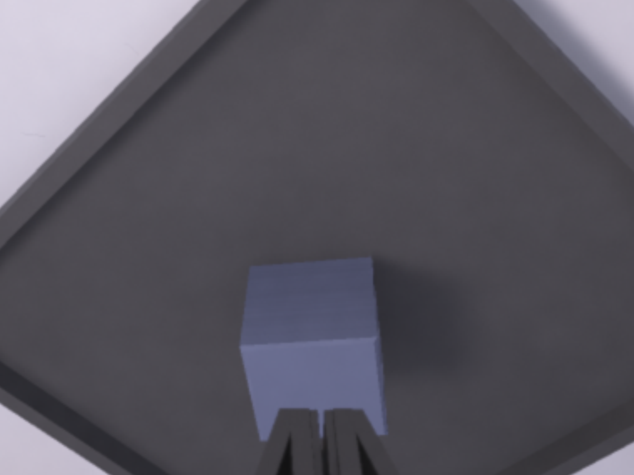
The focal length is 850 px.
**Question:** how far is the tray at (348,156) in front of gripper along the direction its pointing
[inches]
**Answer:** 6.1

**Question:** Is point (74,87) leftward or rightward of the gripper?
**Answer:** left

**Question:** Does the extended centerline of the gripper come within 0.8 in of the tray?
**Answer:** No.

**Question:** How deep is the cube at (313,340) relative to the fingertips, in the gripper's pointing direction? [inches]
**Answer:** 4.4

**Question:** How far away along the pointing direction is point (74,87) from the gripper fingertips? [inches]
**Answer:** 6.5

